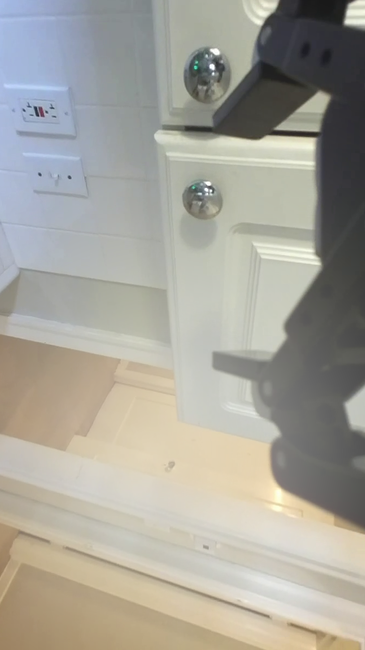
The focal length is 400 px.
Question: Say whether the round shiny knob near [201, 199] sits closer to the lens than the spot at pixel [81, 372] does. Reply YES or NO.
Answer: YES

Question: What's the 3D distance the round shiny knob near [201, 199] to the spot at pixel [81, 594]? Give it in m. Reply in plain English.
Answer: About 3.01m apart.

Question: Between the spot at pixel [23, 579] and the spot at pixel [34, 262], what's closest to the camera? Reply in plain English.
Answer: It's the spot at pixel [34, 262].

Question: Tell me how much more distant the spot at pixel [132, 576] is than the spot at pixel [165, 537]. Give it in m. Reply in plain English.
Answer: Roughly 0.85m.

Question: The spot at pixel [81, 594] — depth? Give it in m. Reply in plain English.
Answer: I'd estimate 2.60m.

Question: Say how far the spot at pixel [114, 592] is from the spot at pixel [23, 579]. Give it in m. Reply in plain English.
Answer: Estimated: 0.63m.

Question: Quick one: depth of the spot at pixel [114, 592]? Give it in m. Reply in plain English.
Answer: Estimated at 2.56m.

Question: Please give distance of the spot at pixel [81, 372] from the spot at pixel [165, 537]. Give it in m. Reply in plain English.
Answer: About 1.62m apart.

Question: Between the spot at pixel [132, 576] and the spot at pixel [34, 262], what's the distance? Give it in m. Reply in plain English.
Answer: Around 2.42m, point to point.

